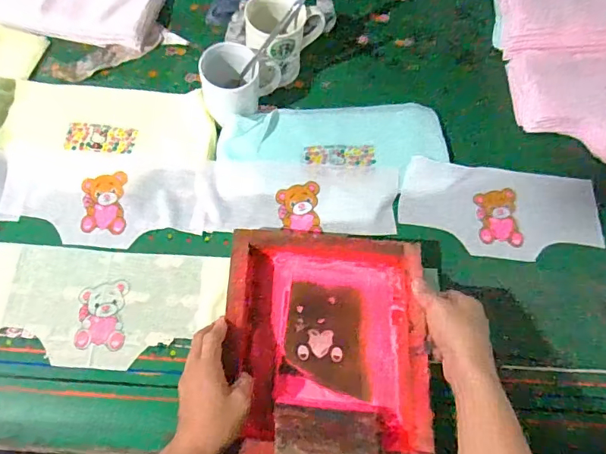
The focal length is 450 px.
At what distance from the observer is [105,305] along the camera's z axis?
56.1 centimetres

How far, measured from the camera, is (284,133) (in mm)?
656

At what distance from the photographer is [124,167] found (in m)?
0.62

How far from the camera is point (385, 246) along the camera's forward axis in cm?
59.3

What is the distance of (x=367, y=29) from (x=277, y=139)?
0.28 m

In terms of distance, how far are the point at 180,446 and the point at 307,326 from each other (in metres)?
0.21

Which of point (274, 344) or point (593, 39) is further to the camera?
point (593, 39)

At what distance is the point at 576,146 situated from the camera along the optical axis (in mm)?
716

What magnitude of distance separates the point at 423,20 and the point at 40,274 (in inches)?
28.41

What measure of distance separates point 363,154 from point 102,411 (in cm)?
48.2

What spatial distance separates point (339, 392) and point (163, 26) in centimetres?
61.8

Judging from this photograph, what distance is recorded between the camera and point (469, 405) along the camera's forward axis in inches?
17.77

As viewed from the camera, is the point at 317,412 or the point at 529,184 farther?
the point at 529,184

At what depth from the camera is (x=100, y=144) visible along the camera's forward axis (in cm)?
62.7

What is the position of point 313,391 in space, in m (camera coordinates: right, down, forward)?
(0.012, 0.199, 0.550)

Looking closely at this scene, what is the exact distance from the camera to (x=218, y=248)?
612 mm

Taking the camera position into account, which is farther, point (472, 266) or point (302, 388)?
point (472, 266)

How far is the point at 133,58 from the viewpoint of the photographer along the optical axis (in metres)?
0.70

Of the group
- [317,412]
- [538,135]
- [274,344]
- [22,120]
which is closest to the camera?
[317,412]

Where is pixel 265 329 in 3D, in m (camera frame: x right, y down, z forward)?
(-0.048, 0.130, 0.571)

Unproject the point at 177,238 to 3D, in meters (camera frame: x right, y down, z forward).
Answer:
(-0.172, 0.016, 0.608)

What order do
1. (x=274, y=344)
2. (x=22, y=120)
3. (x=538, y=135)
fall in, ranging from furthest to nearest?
1. (x=538, y=135)
2. (x=22, y=120)
3. (x=274, y=344)

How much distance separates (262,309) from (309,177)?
0.20 metres
